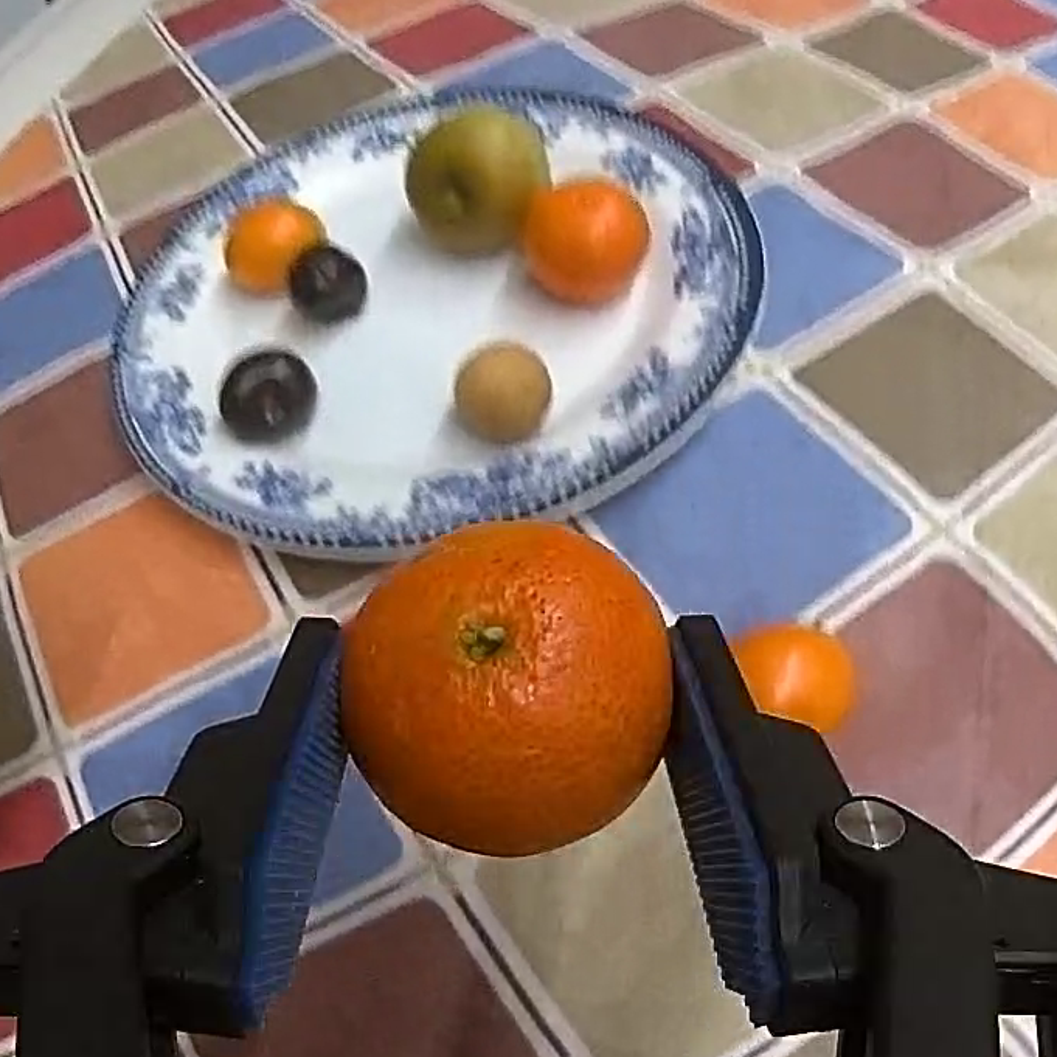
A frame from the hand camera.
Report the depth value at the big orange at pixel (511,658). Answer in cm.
I'd say 10.1 centimeters.
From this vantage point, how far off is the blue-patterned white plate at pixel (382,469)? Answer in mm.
Approximately 263 millimeters.
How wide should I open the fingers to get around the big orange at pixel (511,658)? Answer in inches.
1.5 inches
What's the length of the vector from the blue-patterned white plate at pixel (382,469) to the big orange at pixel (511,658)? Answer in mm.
Roughly 166 millimeters in a straight line.
